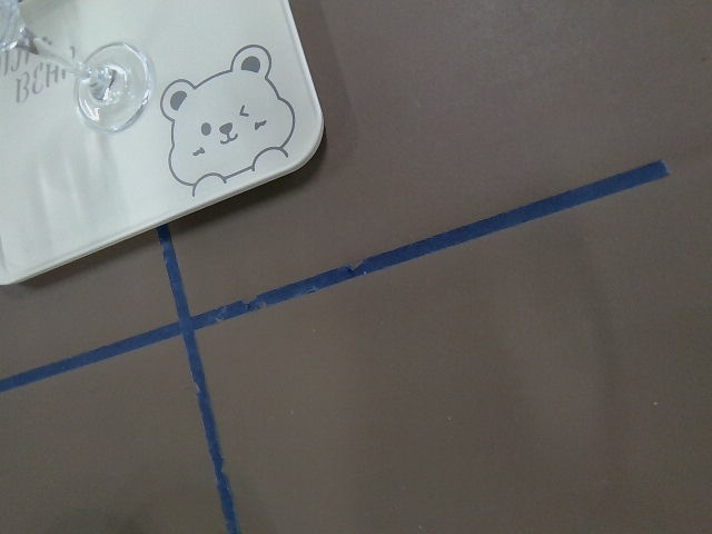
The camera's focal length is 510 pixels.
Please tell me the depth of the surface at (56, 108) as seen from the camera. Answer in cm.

41.7

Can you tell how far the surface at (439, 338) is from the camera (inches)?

12.6

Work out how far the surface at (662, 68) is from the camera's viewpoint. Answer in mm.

296

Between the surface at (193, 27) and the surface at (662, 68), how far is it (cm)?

32.0

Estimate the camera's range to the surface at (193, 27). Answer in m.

0.386

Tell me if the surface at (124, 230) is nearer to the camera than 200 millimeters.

No

